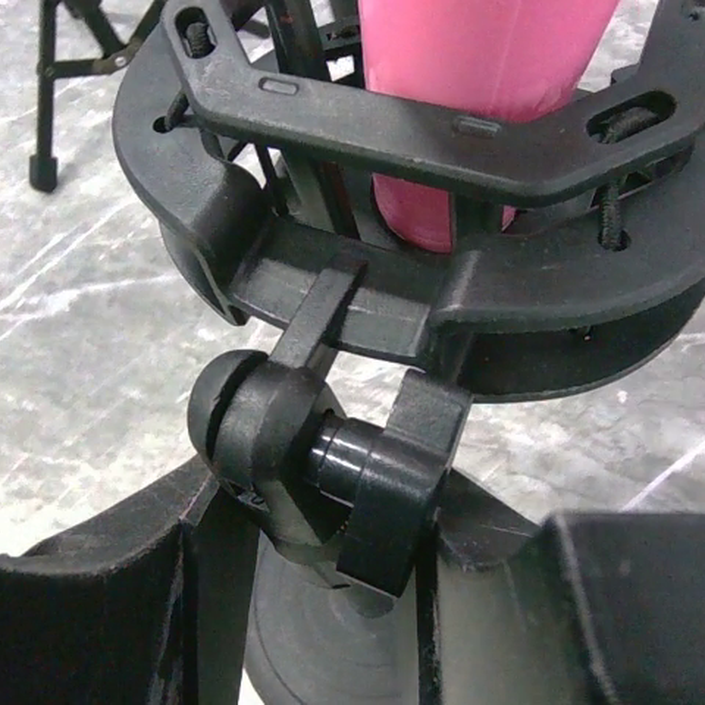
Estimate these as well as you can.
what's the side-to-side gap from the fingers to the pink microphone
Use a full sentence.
The arm's lateral step to align the jaws with the pink microphone is 24 millimetres right.
